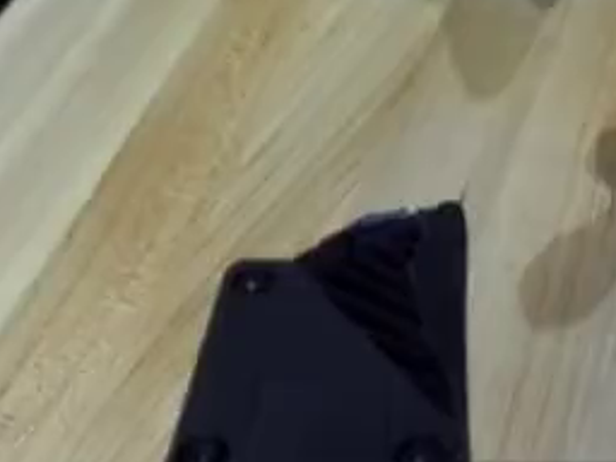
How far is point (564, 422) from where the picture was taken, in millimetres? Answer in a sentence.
I'd estimate 240 millimetres.

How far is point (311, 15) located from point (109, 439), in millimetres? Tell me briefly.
Best guess: 169 millimetres.

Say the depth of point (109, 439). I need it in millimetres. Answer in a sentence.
Point (109, 439) sits about 273 millimetres away.

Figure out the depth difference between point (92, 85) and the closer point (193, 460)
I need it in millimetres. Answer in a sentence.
I'd say 224 millimetres.

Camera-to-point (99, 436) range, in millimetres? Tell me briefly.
275 millimetres, roughly.

